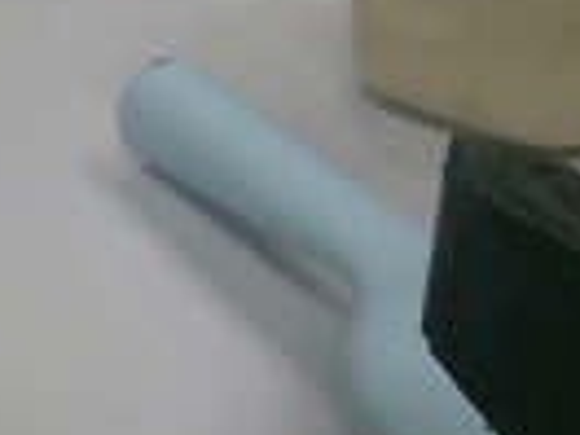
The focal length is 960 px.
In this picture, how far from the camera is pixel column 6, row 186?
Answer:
264 millimeters
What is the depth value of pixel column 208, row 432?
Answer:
199 millimeters
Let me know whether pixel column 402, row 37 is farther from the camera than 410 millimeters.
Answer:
no
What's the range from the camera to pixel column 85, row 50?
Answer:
330 millimeters
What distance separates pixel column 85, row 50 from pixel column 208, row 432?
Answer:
176 millimeters
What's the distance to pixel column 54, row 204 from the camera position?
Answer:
258 millimeters
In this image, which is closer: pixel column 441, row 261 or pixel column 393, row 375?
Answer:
pixel column 441, row 261
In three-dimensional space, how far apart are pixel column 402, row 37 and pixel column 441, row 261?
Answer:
180 millimeters
